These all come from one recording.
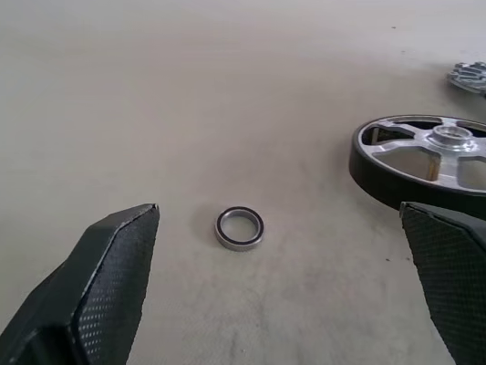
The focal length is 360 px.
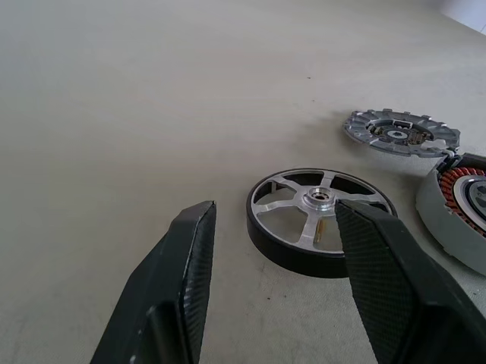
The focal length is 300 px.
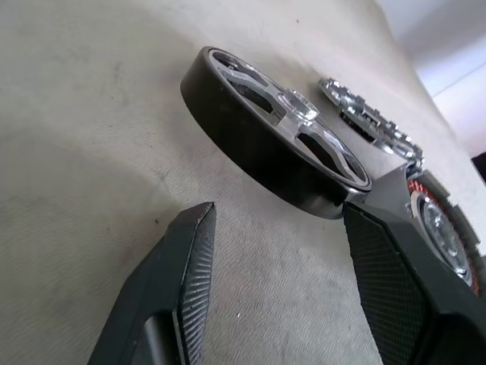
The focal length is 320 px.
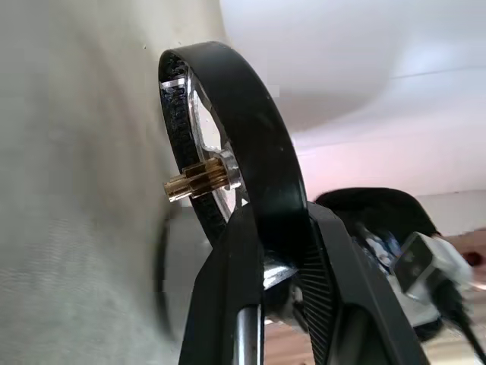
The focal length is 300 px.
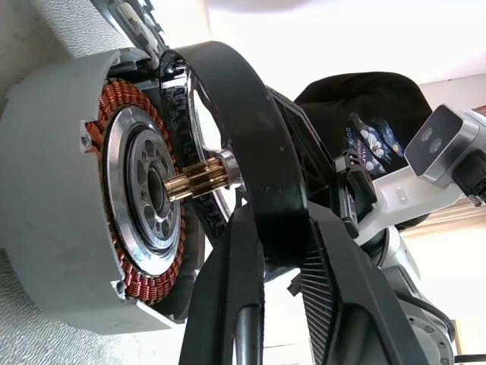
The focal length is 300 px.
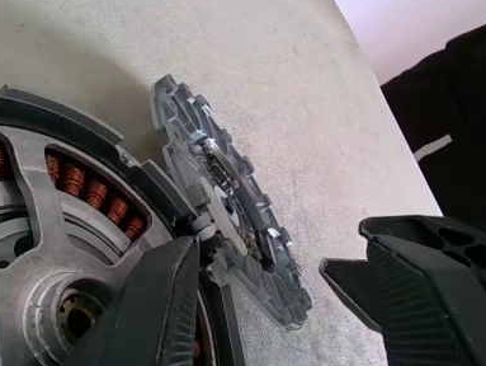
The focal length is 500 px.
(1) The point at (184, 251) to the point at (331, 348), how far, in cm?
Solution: about 16.2 cm
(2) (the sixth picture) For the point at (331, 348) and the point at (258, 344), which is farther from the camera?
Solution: the point at (331, 348)
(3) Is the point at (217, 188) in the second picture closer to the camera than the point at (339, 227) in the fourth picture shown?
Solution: nope
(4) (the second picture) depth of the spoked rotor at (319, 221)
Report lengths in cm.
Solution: about 15.8 cm
